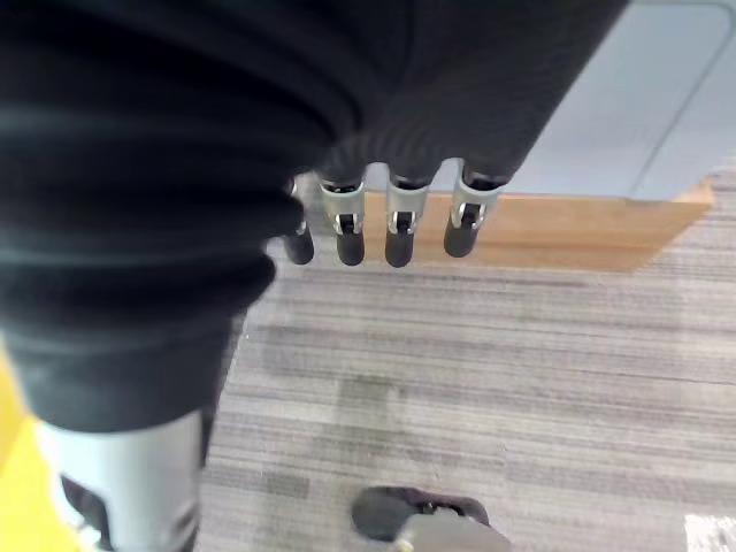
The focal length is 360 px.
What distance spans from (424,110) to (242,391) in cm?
61.6

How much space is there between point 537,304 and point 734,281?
0.343 metres

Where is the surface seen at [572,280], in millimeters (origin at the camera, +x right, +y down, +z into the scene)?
(390, -24, 641)

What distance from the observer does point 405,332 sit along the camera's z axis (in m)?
0.625

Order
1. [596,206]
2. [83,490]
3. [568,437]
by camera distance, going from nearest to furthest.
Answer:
[83,490]
[596,206]
[568,437]

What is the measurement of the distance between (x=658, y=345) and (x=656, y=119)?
38.6 cm

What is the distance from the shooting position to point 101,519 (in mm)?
115

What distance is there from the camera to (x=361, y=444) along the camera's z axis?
56.7cm

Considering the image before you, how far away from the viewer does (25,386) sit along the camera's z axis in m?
0.060

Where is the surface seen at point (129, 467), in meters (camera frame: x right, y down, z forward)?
(-0.066, 0.052, 0.108)

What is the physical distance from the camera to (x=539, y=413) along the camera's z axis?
561 millimetres

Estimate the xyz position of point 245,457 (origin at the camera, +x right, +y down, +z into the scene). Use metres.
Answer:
(-0.168, 0.262, 0.583)

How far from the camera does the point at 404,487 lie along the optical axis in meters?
0.539

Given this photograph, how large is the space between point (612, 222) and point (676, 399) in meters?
0.292

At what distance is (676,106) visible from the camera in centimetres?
36.1

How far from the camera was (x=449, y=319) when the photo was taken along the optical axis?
0.627 meters

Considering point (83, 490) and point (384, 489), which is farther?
point (384, 489)

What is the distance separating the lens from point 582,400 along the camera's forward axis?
0.564 meters

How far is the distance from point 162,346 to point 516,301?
0.652 meters

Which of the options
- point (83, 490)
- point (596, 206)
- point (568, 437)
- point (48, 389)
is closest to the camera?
point (48, 389)

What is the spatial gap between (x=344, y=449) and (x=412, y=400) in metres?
0.131

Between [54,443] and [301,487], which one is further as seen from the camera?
[301,487]

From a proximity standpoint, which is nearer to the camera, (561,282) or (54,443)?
(54,443)
